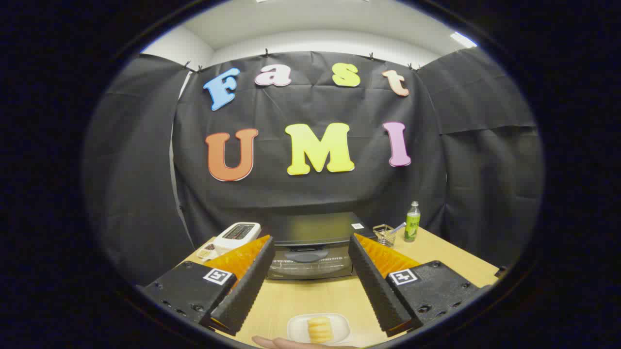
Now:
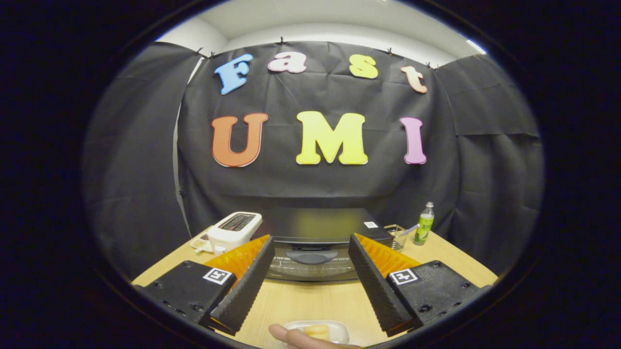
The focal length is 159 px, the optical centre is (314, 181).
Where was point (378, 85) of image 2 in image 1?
[360, 92]
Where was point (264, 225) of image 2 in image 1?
[263, 233]
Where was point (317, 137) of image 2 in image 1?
[305, 148]
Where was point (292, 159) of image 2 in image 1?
[284, 170]
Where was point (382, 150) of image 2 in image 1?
[368, 156]
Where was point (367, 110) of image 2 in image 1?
[351, 118]
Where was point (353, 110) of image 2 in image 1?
[338, 120]
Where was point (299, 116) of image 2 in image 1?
[287, 129]
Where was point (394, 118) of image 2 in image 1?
[377, 124]
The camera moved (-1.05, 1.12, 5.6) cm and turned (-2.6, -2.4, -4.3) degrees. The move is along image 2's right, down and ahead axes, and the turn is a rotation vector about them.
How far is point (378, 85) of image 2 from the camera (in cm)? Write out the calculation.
In image 1: (360, 92)
Lens distortion: too large to triangulate
Depth ≈ 75.7 cm
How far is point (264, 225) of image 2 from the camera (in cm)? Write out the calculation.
In image 1: (263, 233)
Lens distortion: too large to triangulate
Depth ≈ 36.6 cm
